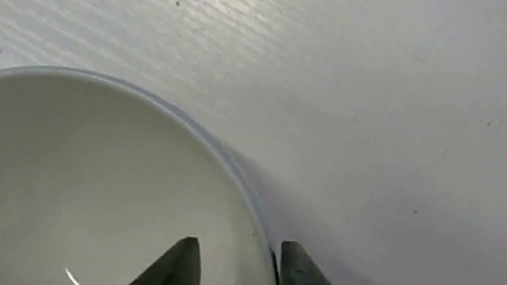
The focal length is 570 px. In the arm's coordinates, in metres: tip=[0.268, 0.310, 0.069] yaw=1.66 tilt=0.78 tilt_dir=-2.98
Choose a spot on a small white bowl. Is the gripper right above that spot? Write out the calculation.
Small white bowl: at (31, 186)
Where the gripper would land: (251, 227)
Error right in the image ≈ -0.070 m
Error up in the image ≈ 0.013 m
Image right, in the arm's axes = (cos(yaw), sin(yaw)) = (cos(1.66), sin(1.66)) = (-0.089, 0.996)
Image up, in the arm's axes = (-sin(yaw), cos(yaw)) = (-0.996, -0.089)
Move = error right × image right + error up × image up = -0.070 × (-0.089, 0.996) + 0.013 × (-0.996, -0.089) = (-0.007, -0.071) m
Goal = tip + move = (0.268, 0.310) + (-0.007, -0.071) = (0.261, 0.239) m
Length of the move = √((-0.007)² + (-0.071)²) = 0.071 m
Lined up (within 0.02 m)? 0.071 ≥ 0.02, so no
